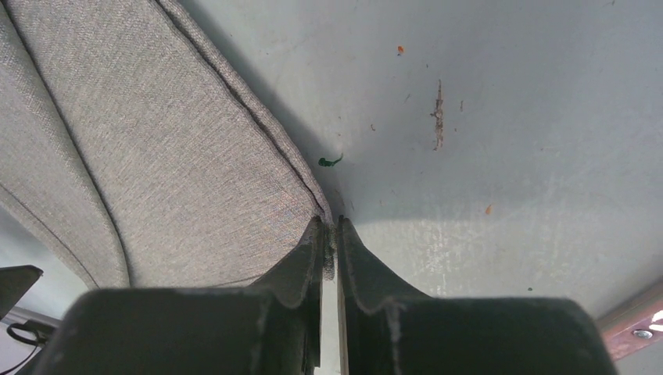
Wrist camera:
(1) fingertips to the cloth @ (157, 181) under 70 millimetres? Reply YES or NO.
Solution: NO
